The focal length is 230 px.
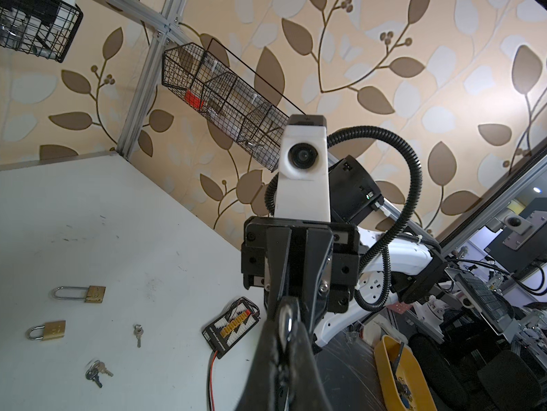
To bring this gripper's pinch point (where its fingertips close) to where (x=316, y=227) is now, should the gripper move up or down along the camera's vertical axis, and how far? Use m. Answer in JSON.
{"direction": "up", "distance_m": 0.035}

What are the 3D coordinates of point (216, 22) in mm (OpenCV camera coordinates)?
(-162, -491, 666)

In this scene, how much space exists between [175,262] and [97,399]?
28.7cm

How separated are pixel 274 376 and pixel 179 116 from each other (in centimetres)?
84.9

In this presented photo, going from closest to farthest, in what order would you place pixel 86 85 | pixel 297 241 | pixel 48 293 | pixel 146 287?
pixel 297 241 < pixel 48 293 < pixel 146 287 < pixel 86 85

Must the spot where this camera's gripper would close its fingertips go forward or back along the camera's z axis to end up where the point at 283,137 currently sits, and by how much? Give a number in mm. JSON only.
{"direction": "forward", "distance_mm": 68}

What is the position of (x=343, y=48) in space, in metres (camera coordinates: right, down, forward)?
(0.189, -0.393, 0.601)

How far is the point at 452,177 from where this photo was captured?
61.9 centimetres

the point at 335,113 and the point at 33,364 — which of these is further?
the point at 335,113

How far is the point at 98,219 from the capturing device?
58.1cm

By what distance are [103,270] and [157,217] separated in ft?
0.702

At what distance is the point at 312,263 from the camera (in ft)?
0.498

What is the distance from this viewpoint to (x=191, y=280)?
1.968 ft

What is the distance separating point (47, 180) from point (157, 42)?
45.6cm

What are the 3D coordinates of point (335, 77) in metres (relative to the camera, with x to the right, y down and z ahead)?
(0.175, -0.331, 0.625)

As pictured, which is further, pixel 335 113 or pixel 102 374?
pixel 335 113

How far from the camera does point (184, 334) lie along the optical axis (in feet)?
1.629

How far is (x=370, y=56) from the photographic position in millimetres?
590

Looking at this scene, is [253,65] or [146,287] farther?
[253,65]

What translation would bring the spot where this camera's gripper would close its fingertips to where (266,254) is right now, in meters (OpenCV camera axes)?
(-0.009, -0.014, 0.090)

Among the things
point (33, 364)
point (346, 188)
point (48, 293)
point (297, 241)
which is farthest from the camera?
point (48, 293)

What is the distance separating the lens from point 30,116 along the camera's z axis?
557mm

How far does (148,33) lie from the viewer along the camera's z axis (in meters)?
0.674

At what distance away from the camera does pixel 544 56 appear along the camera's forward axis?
19.67 inches

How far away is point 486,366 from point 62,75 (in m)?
3.291

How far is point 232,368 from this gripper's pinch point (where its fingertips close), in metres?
0.498

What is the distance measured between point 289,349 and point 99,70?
807 mm
